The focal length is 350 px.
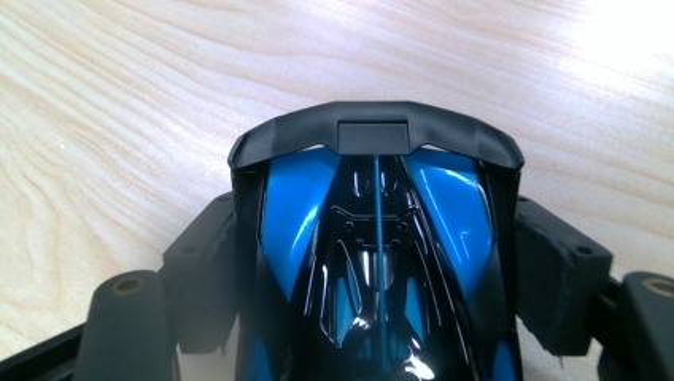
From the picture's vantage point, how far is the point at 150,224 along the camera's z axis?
12.6 cm

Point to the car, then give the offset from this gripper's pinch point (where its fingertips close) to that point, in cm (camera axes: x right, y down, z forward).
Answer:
(374, 159), offset (-0.1, -1.3, -3.7)

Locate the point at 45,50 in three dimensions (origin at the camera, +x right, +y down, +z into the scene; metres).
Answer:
(-0.141, -0.068, 0.167)

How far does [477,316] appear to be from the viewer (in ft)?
0.23

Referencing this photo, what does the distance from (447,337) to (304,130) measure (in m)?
0.05

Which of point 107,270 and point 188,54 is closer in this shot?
point 107,270

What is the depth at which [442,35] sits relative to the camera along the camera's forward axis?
0.490 ft

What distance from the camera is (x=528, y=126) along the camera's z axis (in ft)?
0.42

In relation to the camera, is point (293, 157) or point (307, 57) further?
point (307, 57)

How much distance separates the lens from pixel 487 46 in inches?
5.72

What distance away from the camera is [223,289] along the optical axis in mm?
73

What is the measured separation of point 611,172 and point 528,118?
33mm

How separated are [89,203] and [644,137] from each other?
0.21 meters

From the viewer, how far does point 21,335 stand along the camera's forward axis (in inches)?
4.45

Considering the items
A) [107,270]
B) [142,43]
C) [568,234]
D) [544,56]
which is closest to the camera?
[568,234]

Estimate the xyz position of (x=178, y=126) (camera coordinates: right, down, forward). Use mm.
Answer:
(-65, -26, 142)

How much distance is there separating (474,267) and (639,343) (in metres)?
0.03

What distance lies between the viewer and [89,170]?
0.449 feet
